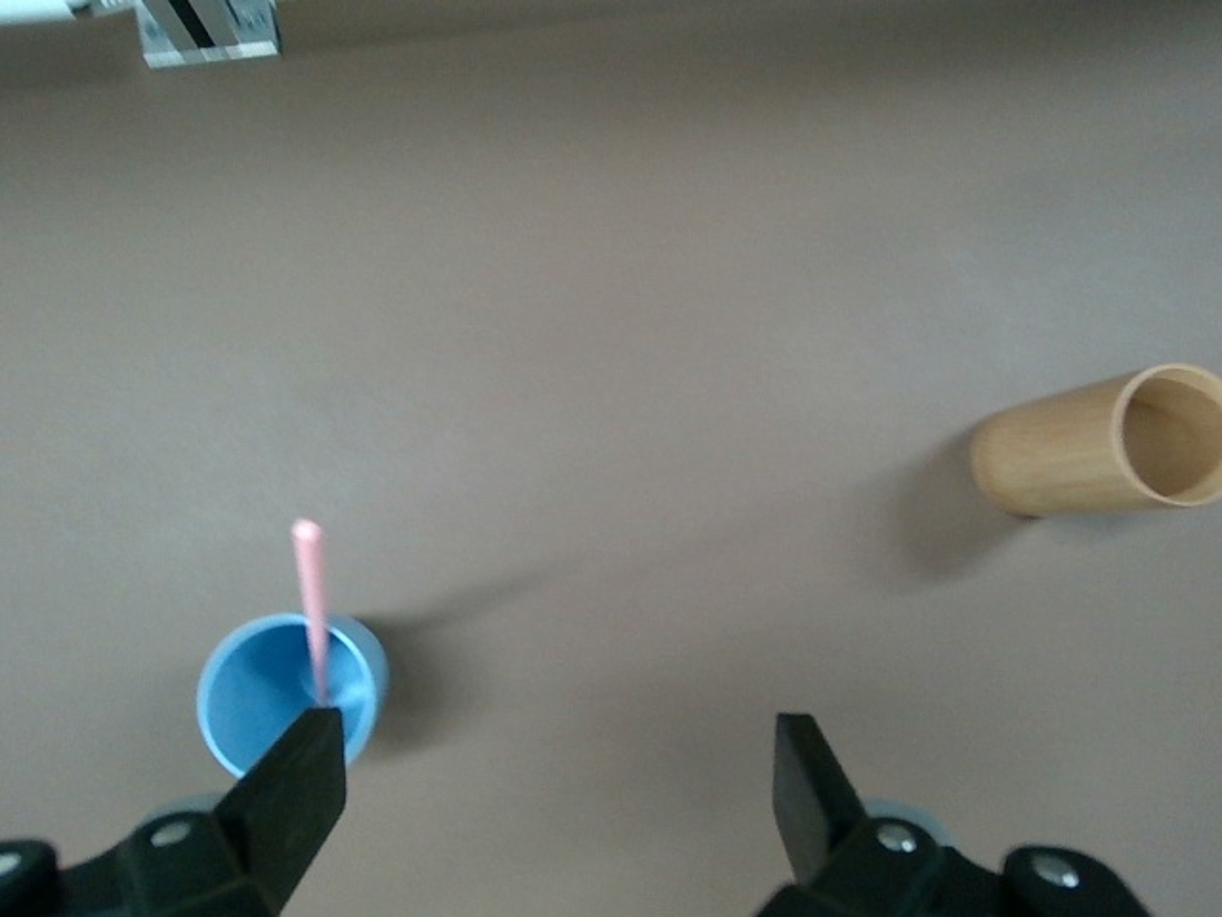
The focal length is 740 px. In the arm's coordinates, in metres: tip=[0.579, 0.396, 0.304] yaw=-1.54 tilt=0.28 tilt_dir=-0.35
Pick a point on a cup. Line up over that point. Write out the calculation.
Cup: at (268, 696)
Where the gripper would land: (543, 625)
Gap right in the image ~ -0.152 m
Gap up in the image ~ -0.033 m
Image right, in the arm's axes = (cos(yaw), sin(yaw)) = (cos(-1.54), sin(-1.54)) = (0.031, -1.000)
Image up, in the arm's axes = (-sin(yaw), cos(yaw)) = (1.000, 0.031)
Move = gap right * image right + gap up * image up = -0.152 * (0.031, -1.000) + (-0.033) * (1.000, 0.031) = (-0.038, 0.151) m
Goal = tip + move = (0.579, 0.396) + (-0.038, 0.151) = (0.541, 0.547) m
Length of the move = sqrt((-0.038)**2 + 0.151**2) = 0.156 m
Lined up before moving (within 0.02 m)? 0.156 >= 0.02, so no
